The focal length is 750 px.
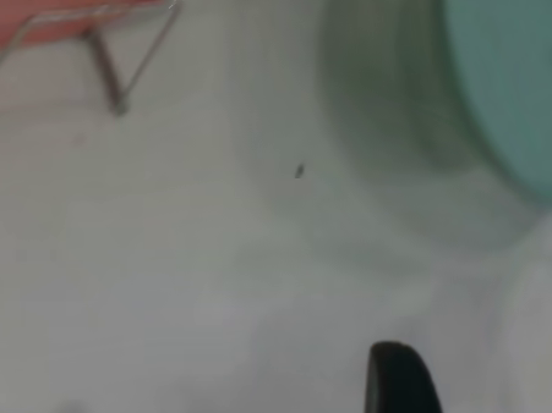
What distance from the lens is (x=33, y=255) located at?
318mm

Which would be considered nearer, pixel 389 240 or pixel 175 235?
pixel 175 235

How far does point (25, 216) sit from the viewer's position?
0.321 m

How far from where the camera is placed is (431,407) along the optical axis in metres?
0.105

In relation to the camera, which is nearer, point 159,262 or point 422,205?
point 159,262

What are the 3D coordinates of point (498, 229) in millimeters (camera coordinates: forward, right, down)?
(470, 137, 14)

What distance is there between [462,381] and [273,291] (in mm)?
127

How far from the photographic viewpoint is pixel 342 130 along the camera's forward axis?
1.403ft

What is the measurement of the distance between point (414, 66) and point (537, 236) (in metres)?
0.134

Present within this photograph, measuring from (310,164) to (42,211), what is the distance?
150mm

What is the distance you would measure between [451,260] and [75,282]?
22.4 cm

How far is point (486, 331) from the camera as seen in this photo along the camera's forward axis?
1.452 ft

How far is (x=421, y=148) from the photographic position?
1.493ft

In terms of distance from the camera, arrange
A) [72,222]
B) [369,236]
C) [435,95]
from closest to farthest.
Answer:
1. [72,222]
2. [369,236]
3. [435,95]

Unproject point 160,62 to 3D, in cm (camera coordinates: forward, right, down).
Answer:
(37.9, -5.8, -7.3)

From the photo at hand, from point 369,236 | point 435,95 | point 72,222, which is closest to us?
point 72,222

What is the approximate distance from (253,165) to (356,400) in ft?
0.432

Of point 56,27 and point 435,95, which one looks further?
point 435,95

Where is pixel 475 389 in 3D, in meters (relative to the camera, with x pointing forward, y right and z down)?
(0.426, 0.112, 0.103)

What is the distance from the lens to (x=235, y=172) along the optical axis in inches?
15.11

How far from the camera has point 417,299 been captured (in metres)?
0.422

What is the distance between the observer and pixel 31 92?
1.113 feet

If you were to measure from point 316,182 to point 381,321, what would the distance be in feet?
0.272
